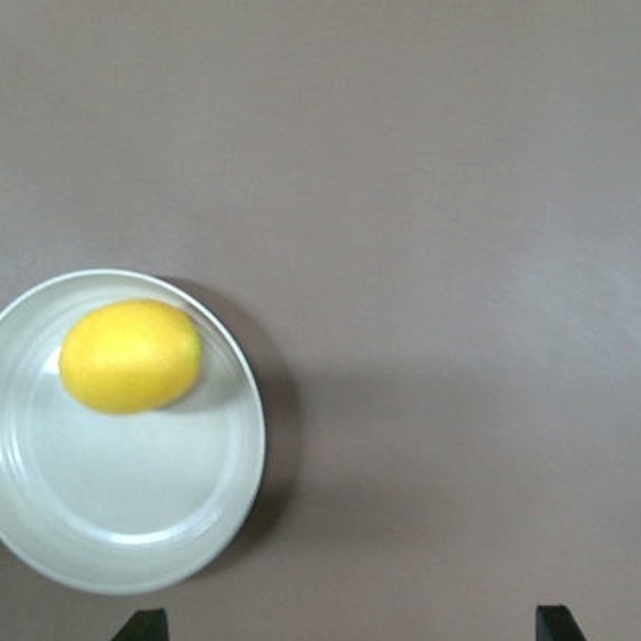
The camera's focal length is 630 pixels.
Question: After giving the photo a quarter turn to the right, is the gripper below or above the lemon?
Answer: below

Question: After turning this image 90 degrees to the left, is the lemon in the bottom or top half?
Answer: bottom

